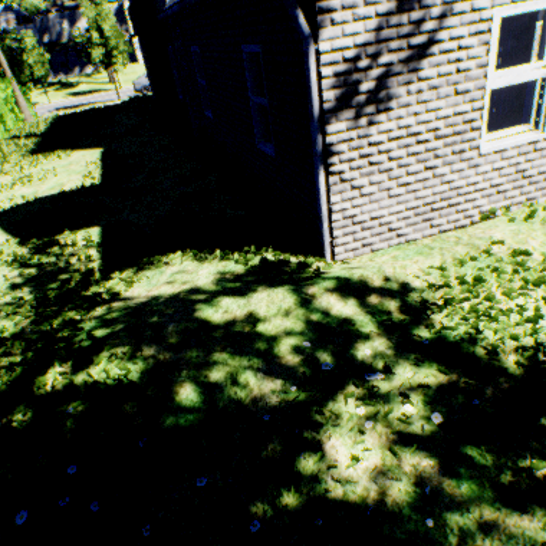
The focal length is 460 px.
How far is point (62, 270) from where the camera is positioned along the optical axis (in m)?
7.55

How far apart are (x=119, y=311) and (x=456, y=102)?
4.80 m

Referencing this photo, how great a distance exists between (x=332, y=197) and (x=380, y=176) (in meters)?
0.66

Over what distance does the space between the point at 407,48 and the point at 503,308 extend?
3007mm

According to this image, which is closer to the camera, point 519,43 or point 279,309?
point 279,309

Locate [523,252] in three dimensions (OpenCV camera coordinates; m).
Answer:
(2.73, -0.21, 5.14)

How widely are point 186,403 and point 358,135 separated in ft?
11.9

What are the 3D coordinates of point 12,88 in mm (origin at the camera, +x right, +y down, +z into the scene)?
(-15857, -11090, 28604)

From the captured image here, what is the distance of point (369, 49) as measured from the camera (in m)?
5.21

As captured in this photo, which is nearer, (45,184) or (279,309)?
(279,309)

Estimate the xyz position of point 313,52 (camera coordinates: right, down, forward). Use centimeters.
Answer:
(43, -230, 509)

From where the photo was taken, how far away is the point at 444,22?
210 inches

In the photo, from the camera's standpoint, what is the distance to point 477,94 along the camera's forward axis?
5.83 m

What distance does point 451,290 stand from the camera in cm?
482

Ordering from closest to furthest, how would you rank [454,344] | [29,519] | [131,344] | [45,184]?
[29,519]
[454,344]
[131,344]
[45,184]

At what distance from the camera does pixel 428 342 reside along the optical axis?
14.4 ft

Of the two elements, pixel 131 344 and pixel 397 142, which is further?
pixel 397 142

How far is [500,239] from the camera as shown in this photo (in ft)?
18.3

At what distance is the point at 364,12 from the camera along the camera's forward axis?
5.03m

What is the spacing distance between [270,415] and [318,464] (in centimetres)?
56

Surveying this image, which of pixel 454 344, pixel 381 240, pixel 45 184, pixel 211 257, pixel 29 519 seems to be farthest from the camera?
pixel 45 184

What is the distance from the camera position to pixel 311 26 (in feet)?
16.7

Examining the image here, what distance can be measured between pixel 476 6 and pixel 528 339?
3.70m
